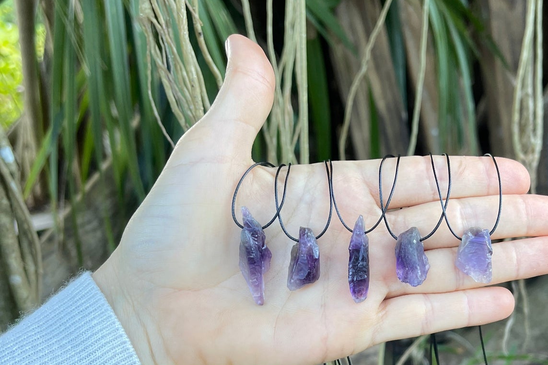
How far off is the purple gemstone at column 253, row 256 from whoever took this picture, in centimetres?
30.3 cm
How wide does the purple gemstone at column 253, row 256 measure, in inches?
0.5 in
